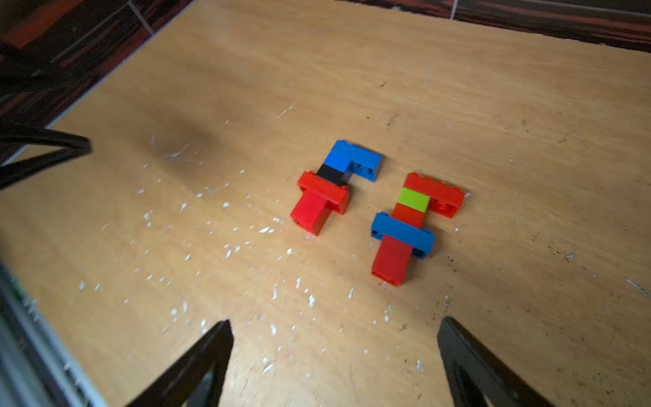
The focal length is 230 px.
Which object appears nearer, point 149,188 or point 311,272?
point 311,272

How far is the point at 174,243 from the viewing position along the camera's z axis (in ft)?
1.02

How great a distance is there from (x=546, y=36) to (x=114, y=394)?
2.433ft

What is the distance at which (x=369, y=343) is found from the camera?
231mm

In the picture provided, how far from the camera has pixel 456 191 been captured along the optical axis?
0.817 feet

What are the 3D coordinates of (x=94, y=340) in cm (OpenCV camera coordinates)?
(-28.5, 15.6, 27.6)

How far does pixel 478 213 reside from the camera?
0.27 metres

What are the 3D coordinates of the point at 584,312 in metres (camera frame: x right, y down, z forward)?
(0.241, 0.098, 0.215)

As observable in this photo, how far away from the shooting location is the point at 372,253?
266 millimetres

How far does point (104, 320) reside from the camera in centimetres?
28.3

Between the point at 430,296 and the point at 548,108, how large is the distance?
290 millimetres

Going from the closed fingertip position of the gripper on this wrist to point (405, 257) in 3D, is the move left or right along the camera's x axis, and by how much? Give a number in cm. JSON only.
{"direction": "right", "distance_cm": 7.5}

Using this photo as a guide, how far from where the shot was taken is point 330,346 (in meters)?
0.24

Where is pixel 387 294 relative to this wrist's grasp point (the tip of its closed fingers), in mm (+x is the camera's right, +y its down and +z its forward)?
(62, 43, 151)

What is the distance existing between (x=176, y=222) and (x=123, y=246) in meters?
0.08

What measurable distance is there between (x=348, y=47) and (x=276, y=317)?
1.404ft

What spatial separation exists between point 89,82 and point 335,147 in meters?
0.68

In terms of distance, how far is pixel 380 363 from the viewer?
0.22 metres

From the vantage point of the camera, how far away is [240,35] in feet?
1.59

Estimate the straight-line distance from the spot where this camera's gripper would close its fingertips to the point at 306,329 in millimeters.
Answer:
171

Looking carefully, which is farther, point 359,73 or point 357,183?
point 359,73

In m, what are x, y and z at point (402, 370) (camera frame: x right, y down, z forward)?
(0.070, 0.151, 0.219)

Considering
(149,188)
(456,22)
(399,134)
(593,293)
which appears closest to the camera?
(593,293)

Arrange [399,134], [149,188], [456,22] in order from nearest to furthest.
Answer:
[399,134] < [149,188] < [456,22]

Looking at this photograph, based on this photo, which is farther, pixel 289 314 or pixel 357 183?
pixel 357 183

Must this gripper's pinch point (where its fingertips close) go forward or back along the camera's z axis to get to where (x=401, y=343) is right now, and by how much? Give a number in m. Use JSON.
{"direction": "forward", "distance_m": 0.132}

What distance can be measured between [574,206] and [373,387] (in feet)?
0.93
